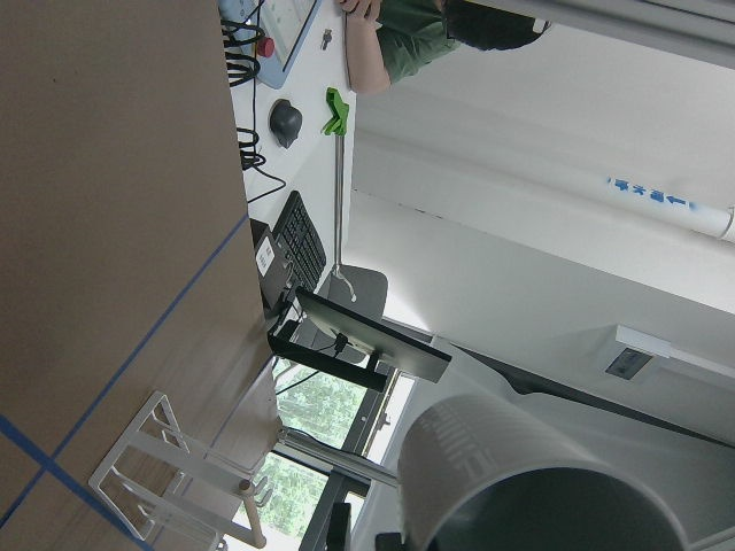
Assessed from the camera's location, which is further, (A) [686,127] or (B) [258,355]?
(A) [686,127]

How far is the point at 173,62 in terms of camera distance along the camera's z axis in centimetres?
50.5

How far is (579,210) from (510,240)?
1.291ft

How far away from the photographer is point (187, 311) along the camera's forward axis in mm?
701

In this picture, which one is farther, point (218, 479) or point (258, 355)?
point (258, 355)

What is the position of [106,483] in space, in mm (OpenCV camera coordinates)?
(-317, 249, 645)

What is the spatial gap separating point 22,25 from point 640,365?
2652 millimetres

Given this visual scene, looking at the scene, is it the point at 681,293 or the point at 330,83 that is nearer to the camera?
the point at 330,83

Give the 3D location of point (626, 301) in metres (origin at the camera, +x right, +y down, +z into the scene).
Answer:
(1.114, 0.098, 2.304)

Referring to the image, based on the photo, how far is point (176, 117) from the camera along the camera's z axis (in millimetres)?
538

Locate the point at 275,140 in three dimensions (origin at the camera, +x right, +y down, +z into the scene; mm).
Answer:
(-177, -264, 1019)

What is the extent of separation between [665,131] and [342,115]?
1.821m

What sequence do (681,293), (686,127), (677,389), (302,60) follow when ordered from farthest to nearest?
(677,389), (686,127), (681,293), (302,60)

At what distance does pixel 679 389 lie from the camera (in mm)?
2608

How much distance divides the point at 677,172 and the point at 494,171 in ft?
2.880

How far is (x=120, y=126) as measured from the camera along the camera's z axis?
467 millimetres

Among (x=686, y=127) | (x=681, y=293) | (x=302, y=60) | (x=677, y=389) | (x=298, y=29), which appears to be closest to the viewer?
(x=298, y=29)

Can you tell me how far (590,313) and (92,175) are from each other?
236.0 centimetres

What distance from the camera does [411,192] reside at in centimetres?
242.2

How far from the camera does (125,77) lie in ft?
1.486

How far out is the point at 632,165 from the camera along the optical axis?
2553 mm

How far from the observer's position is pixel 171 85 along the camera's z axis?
51.4 centimetres

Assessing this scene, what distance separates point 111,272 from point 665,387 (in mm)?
2771
